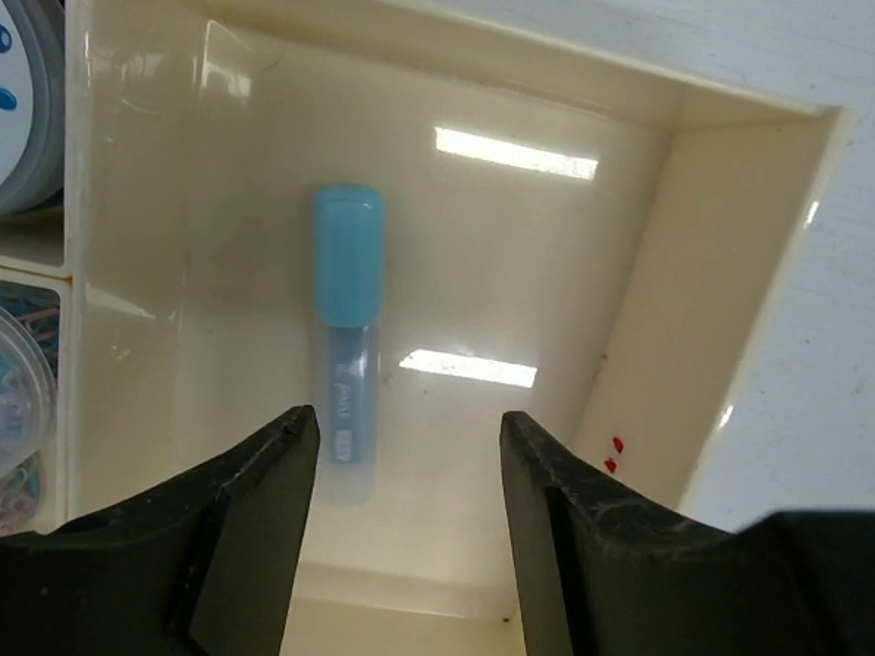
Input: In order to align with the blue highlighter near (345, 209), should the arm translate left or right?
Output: Left
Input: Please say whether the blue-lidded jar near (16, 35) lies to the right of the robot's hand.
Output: No
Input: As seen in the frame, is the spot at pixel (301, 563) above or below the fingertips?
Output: Below
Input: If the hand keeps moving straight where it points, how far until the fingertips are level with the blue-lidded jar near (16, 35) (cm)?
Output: ~4.1 cm
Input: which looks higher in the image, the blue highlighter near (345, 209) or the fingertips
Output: The blue highlighter near (345, 209)
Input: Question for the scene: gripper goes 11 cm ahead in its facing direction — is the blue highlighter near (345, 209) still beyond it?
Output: No
